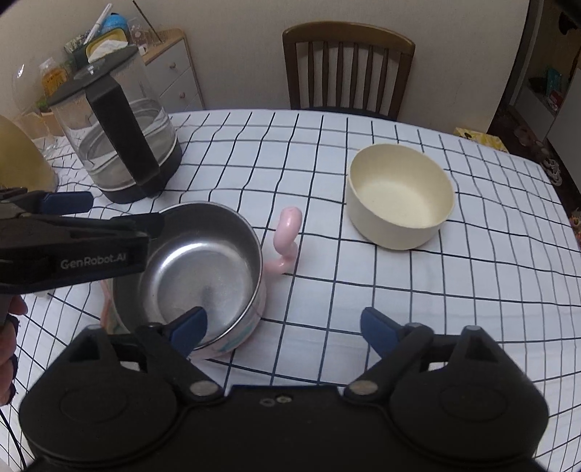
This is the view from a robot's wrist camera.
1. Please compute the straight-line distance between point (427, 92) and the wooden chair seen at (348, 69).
0.329 m
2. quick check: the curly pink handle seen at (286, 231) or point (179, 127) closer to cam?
The curly pink handle seen at (286, 231)
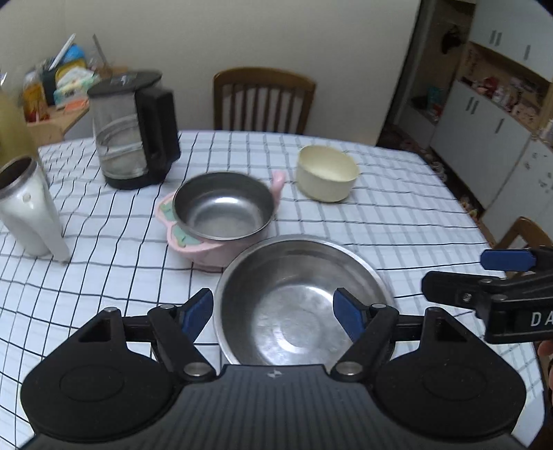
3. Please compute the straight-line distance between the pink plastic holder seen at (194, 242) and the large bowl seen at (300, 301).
0.141 m
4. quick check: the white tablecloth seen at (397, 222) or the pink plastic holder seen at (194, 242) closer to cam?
The pink plastic holder
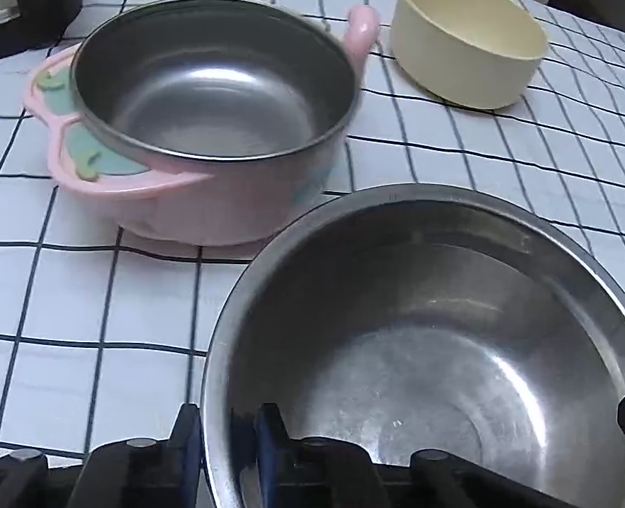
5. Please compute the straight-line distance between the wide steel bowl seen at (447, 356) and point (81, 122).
0.171 m
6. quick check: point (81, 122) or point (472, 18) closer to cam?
Point (81, 122)
